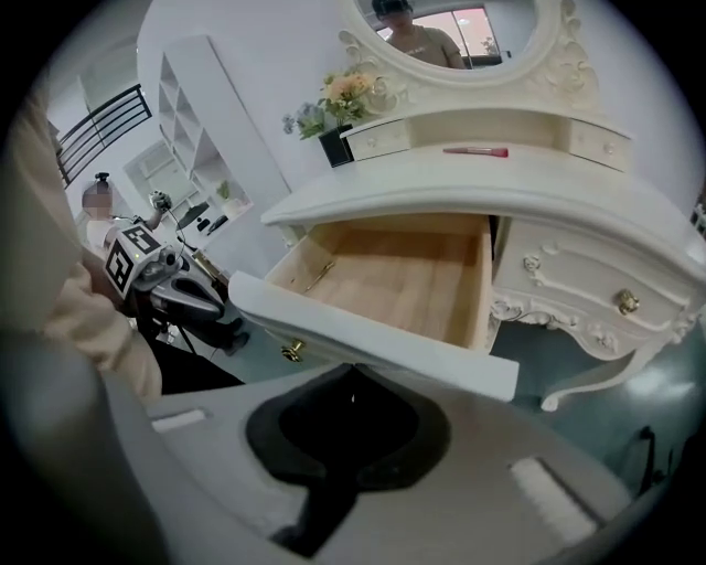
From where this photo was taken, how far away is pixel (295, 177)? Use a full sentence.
The distance from the camera to pixel (295, 177) is 33.3 in.
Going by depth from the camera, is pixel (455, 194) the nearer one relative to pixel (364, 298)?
Yes
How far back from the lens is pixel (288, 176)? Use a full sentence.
The camera's distance to pixel (288, 176) comes out to 34.3 in.
